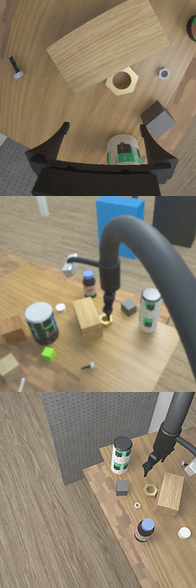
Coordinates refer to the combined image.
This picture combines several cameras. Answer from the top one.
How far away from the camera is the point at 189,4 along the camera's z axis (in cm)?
16.4

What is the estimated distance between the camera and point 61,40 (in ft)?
0.46

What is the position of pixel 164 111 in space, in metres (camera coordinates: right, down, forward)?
(0.091, 0.020, 0.201)

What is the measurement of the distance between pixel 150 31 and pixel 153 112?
0.413ft

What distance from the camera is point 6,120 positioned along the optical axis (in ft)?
0.88

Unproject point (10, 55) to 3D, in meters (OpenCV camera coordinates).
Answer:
(-0.140, -0.062, 0.215)

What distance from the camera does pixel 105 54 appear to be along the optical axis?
0.14m

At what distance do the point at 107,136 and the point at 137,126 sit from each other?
5.4cm

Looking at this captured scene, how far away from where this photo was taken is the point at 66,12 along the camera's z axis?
184 mm

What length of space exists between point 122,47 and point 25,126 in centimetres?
22.9

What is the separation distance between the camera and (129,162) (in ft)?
0.65

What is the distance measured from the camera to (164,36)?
0.13m

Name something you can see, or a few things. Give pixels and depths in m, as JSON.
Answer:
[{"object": "block", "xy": [108, 43], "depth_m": 0.140}, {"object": "bolt", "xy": [14, 64], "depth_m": 0.209}, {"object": "nut", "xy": [125, 86], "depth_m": 0.211}]

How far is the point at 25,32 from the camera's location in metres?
0.20
